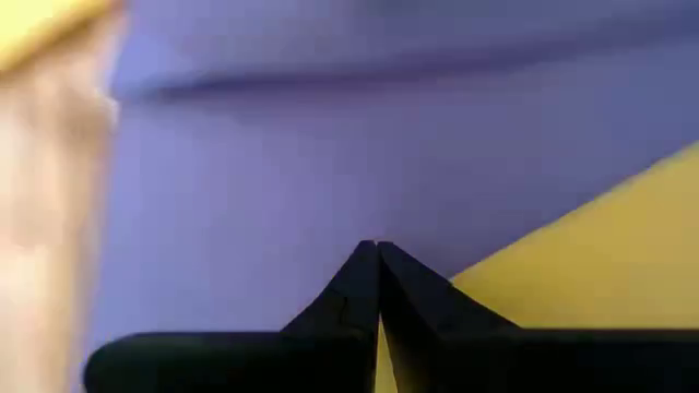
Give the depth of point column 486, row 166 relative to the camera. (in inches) 4.5 inches, roughly.
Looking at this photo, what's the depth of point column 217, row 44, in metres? 0.168 metres.
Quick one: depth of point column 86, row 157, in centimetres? Depth: 18.2 centimetres.
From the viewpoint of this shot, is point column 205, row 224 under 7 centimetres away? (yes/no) no
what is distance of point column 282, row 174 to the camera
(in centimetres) Estimated at 13.7 centimetres.
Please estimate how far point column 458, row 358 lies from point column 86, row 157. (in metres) I'd say 0.206 metres.
